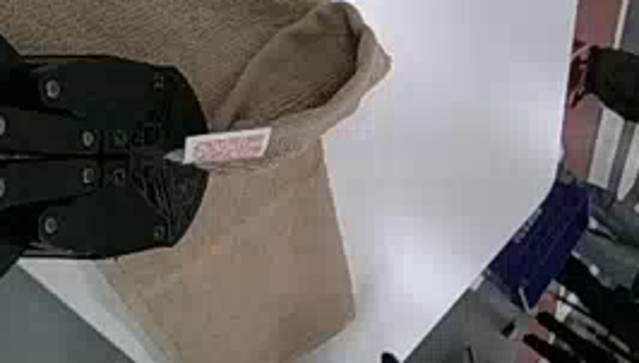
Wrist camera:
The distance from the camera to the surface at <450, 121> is 519mm.
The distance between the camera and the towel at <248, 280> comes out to 409mm.
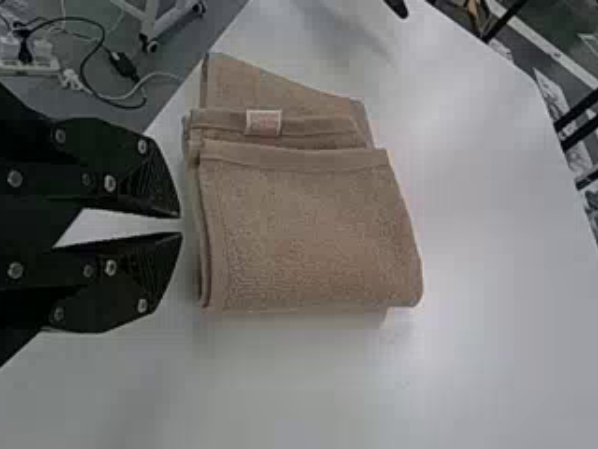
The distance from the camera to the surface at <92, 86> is 1356mm.
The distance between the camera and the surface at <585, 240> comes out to 566mm.
